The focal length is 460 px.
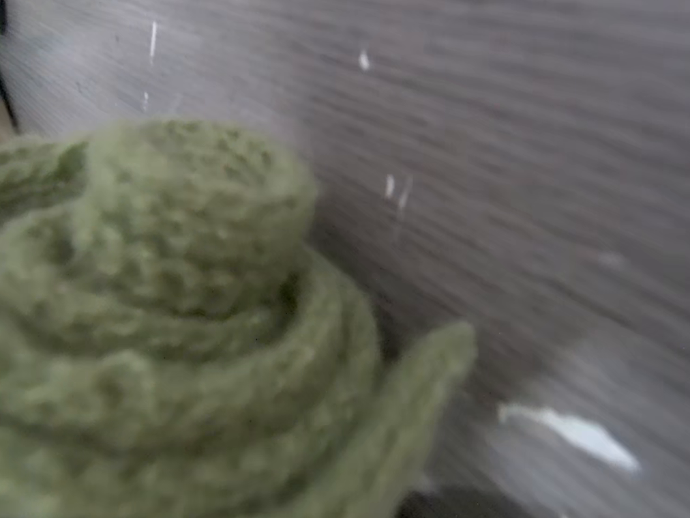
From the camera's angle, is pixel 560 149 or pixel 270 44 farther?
pixel 270 44

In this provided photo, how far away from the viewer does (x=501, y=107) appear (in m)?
0.054

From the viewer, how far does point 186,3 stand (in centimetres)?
9.1

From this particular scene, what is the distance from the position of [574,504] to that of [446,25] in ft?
0.194

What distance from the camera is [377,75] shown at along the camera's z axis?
0.065m

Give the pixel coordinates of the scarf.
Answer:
(99, 368)

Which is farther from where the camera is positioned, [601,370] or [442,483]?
[442,483]

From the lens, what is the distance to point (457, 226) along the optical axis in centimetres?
6.4

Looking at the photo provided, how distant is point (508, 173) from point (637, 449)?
0.032 metres

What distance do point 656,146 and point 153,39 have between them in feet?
0.343

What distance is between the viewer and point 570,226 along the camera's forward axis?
0.177 ft

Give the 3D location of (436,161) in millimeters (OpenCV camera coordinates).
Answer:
(11, -12, 63)

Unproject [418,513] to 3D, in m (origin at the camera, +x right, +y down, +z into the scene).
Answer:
(0.013, 0.046, 0.092)

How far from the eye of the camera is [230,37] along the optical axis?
8.5 cm

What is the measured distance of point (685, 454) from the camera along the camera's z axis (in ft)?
0.176

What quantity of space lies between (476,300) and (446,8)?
0.034 meters

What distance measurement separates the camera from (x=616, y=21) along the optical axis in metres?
0.045
